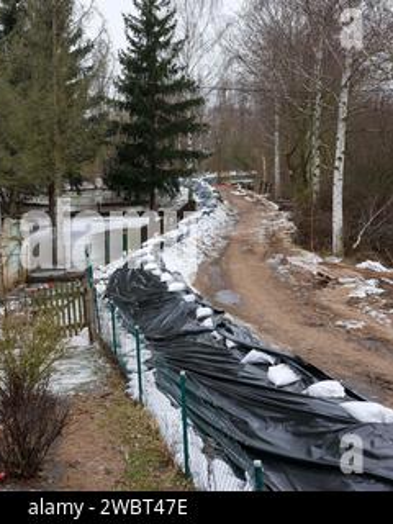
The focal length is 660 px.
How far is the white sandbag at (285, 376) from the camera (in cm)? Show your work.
Edge pixels: (267, 376), (299, 376)
Real size ≈ 34.2 cm
Size in the image = 299 − 267 = 32 px
Depth = focal length × real size / size in the image = 660 × 34.2 / 32 = 705.4 cm
